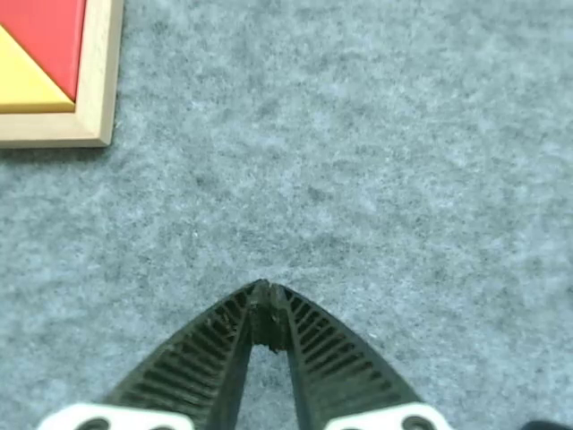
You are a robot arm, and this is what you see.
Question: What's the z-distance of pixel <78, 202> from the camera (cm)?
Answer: roughly 14.4 cm

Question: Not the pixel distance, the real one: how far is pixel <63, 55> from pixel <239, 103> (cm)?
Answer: roughly 6.4 cm

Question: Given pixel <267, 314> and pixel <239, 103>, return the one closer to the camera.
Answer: pixel <267, 314>

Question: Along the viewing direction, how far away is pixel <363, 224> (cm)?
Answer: roughly 13.8 cm

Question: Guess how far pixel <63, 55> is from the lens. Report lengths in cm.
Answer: roughly 14.3 cm

